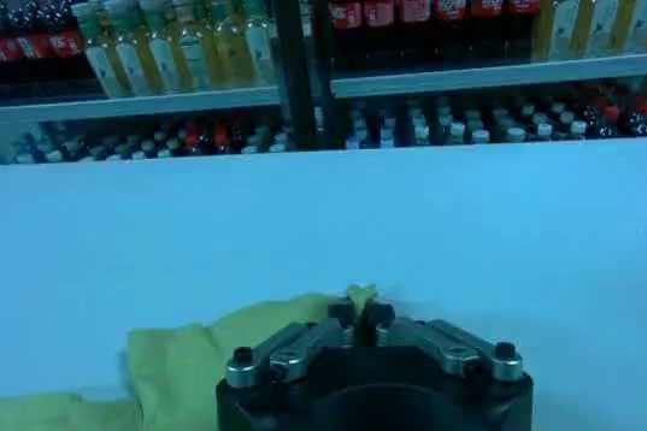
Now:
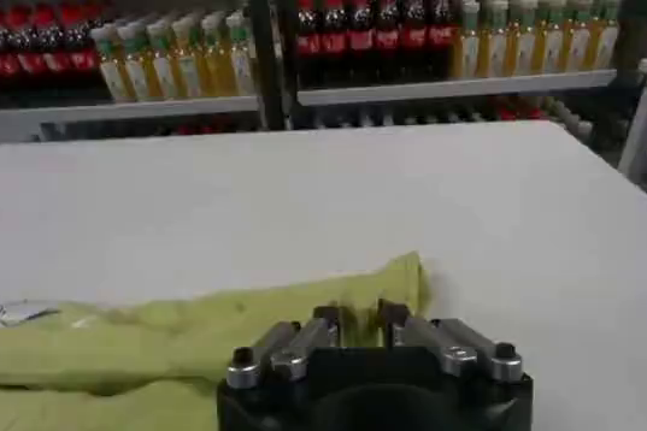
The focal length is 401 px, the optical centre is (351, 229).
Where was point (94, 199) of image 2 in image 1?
out of view
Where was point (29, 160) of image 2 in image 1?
out of view
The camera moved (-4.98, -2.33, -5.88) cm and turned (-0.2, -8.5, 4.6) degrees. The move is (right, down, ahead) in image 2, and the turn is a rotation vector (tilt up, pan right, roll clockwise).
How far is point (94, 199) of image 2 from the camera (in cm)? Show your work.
Match in image 1: out of view, so can't triangulate
Depth: about 49.0 cm
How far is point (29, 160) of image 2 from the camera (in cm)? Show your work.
Match in image 1: out of view, so can't triangulate
Depth: about 61.1 cm
